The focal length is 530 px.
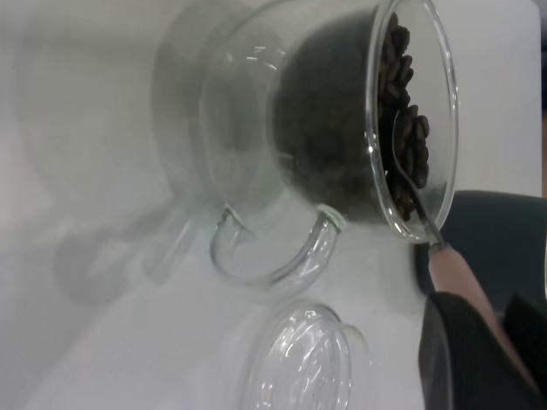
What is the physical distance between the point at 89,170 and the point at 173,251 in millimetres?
46

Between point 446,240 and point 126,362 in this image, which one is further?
point 446,240

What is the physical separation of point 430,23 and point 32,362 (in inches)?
7.01

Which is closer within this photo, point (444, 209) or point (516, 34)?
point (444, 209)

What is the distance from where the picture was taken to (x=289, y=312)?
26.5cm

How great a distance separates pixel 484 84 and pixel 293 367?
0.421 meters

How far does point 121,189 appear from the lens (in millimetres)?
181

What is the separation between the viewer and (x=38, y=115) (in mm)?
157

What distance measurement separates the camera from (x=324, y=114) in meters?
0.169

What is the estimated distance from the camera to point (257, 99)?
0.230 m

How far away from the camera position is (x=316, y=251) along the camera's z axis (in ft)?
0.550

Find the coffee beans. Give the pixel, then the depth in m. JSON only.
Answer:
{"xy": [410, 135], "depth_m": 0.203}

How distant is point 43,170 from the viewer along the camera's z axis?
15.8 cm

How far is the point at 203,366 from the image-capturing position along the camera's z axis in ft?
0.705

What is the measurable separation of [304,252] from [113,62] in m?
0.089

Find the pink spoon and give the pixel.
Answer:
(452, 270)

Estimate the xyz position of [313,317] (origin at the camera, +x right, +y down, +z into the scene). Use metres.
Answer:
(0.021, 0.060, 0.284)

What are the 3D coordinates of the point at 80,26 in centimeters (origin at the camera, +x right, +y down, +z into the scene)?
(-6.0, -5.6, 16.9)

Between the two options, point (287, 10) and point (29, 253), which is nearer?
point (29, 253)
